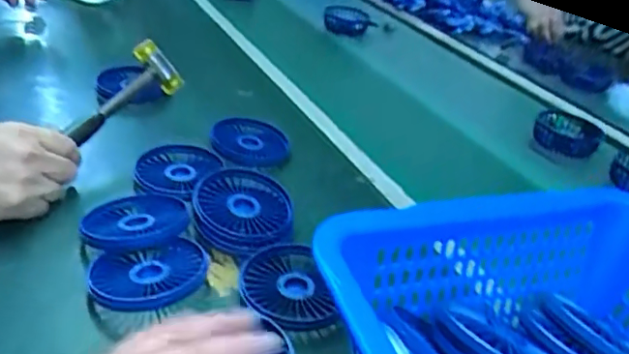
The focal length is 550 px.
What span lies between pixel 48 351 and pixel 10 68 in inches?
19.13

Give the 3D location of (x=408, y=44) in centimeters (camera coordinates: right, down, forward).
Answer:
(22.0, -31.1, 129.5)

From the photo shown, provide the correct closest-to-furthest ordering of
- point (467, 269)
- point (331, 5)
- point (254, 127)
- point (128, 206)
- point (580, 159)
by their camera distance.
1. point (467, 269)
2. point (128, 206)
3. point (254, 127)
4. point (580, 159)
5. point (331, 5)

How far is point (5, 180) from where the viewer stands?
42.6 centimetres

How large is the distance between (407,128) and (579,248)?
3.763 ft

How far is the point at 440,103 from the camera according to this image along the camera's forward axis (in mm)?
1433

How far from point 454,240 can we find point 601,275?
154 mm

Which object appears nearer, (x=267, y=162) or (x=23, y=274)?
(x=23, y=274)

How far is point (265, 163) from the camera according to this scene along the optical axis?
58.5 centimetres

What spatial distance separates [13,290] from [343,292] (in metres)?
0.255

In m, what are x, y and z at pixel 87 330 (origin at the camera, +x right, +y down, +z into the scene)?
(-0.157, 0.106, 0.385)

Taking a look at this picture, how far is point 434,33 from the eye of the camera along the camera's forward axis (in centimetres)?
126.7

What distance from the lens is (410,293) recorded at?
1.275 feet

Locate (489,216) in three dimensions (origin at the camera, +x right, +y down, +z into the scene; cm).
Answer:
(12.4, 2.8, 39.3)

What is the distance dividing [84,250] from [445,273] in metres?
0.278

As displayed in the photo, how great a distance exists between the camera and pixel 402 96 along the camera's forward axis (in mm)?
1468

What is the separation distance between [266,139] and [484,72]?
878 millimetres

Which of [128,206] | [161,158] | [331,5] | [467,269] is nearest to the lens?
[467,269]

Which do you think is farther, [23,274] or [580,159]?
[580,159]

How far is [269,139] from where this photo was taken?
0.638 meters

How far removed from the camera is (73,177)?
48.7cm

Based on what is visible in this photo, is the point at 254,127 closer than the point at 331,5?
Yes

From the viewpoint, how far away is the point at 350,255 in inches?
13.98
